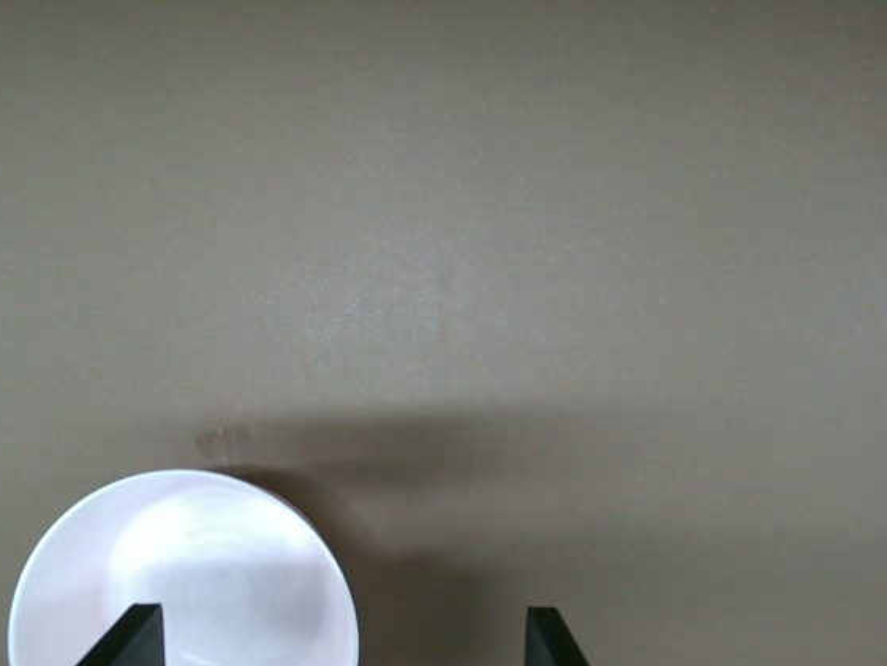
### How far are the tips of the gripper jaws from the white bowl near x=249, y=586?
96mm.

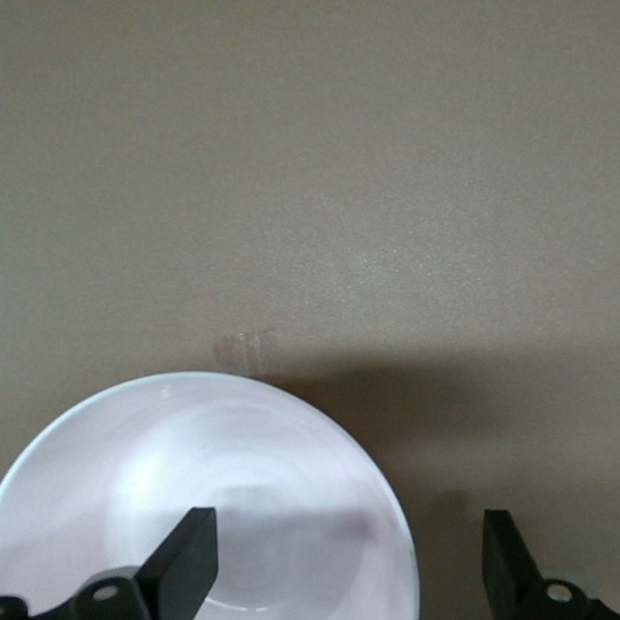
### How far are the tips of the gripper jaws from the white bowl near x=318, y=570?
28mm.

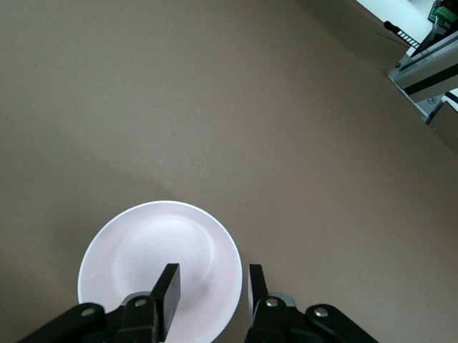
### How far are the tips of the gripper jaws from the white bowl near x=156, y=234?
96mm.

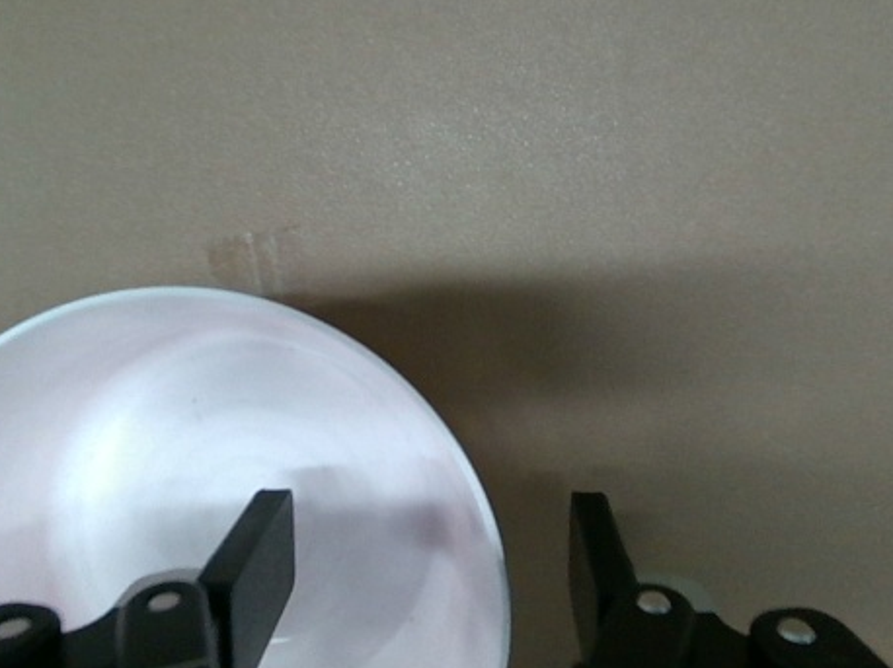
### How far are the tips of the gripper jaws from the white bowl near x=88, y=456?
81mm.

